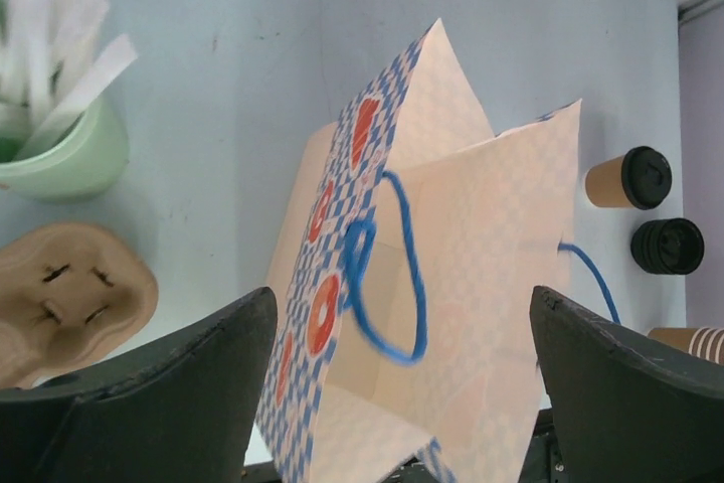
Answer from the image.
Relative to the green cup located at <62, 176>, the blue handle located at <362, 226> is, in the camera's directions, 0.220 meters right, 0.039 meters down and 0.085 meters back.
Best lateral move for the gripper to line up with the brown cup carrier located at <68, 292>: left.
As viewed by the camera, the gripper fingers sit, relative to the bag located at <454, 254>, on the left.
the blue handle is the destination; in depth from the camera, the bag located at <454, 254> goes closer
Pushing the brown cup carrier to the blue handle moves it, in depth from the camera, closer
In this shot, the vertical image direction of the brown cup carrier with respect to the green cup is down.
